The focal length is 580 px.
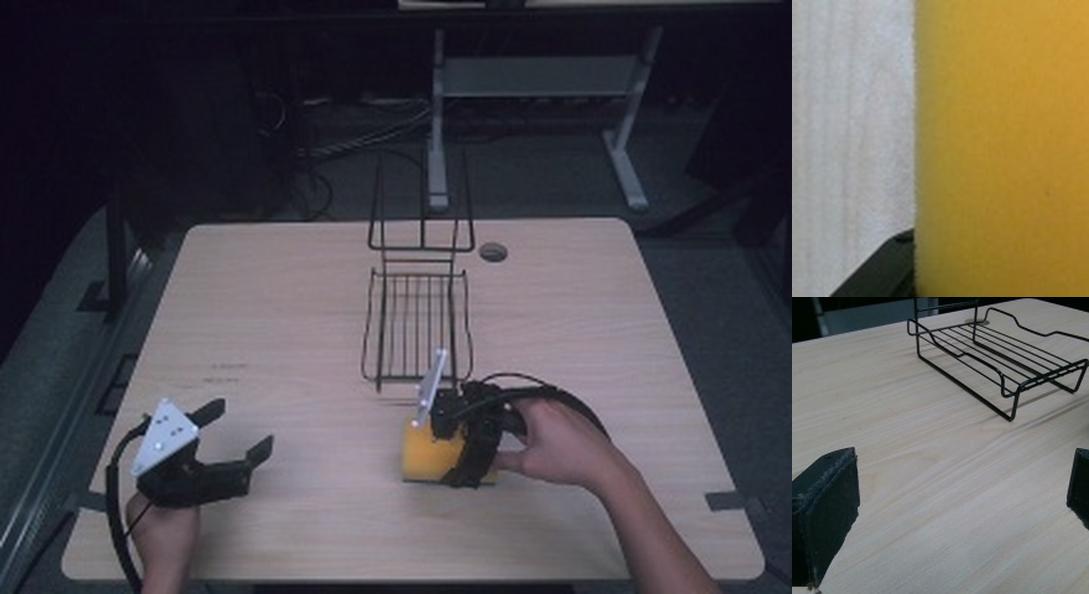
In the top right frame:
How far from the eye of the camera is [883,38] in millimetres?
156

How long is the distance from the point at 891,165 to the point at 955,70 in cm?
8.7

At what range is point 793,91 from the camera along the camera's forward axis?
0.528 ft

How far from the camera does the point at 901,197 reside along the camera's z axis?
5.93 inches

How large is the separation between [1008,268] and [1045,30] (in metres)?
0.026

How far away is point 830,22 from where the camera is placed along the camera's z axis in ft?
0.524

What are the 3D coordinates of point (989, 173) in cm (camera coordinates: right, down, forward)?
(0.5, 0.3, 6.3)

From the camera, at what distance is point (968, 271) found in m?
0.065

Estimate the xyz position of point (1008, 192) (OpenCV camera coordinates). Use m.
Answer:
(0.007, 0.005, 0.062)

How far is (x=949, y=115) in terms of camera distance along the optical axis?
6.8 centimetres

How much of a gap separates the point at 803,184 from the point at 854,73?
3.1cm

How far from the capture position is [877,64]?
0.155 meters

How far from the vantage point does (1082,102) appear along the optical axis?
6.0 centimetres

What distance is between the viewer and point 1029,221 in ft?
0.200

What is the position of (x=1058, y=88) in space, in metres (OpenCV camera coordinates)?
(0.012, -0.006, 0.061)

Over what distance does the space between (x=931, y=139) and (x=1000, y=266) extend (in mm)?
18
